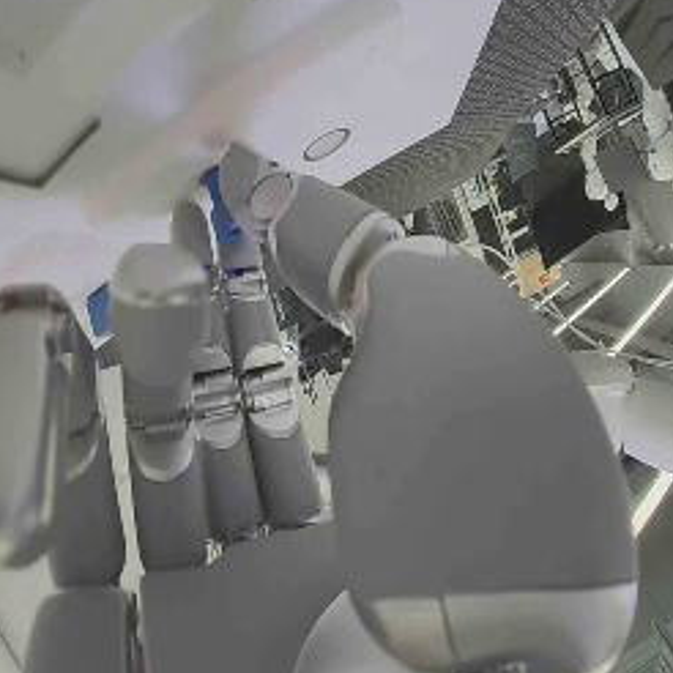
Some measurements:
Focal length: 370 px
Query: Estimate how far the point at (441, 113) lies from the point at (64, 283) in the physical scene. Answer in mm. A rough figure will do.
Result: 217 millimetres.
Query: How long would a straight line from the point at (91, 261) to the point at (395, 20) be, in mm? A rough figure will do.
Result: 136 millimetres.
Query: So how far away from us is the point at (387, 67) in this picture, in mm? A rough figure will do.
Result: 120 millimetres.
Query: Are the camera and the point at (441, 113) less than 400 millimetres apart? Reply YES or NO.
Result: YES.
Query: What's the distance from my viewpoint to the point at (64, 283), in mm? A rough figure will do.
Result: 131 millimetres.
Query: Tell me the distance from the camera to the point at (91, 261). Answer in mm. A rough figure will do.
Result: 131 millimetres.
